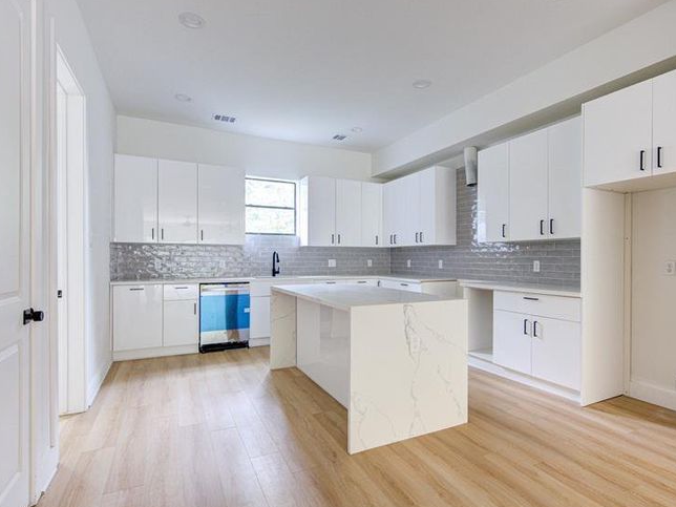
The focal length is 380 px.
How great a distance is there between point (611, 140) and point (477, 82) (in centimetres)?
140

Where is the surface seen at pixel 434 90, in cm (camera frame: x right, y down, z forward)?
(98, -164, 383)

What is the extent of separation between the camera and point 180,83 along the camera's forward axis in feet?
12.7

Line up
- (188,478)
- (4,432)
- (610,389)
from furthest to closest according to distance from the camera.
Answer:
(610,389), (188,478), (4,432)

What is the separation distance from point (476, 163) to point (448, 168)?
599 mm

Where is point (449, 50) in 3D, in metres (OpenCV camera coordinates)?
(0.92, -1.64, 3.08)

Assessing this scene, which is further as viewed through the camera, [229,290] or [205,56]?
[229,290]

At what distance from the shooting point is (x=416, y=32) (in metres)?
2.85

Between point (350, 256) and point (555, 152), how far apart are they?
3.57m

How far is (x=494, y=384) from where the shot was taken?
3.39 m

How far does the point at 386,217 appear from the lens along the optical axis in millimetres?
5965

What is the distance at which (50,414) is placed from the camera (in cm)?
208

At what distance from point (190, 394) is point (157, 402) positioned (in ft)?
0.84

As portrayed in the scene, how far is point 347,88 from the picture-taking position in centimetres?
385

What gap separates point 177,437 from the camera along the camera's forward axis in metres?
2.50

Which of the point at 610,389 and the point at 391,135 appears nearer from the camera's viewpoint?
the point at 610,389

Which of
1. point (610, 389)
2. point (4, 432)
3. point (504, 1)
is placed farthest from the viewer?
point (610, 389)

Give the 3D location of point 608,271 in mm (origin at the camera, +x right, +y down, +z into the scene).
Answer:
(2183, 144, 2934)

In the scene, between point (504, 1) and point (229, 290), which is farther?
point (229, 290)

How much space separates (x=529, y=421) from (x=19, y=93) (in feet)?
11.1

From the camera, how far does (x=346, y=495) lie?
5.98 ft

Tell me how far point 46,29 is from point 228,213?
10.1ft

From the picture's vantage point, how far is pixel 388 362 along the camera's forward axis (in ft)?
7.69
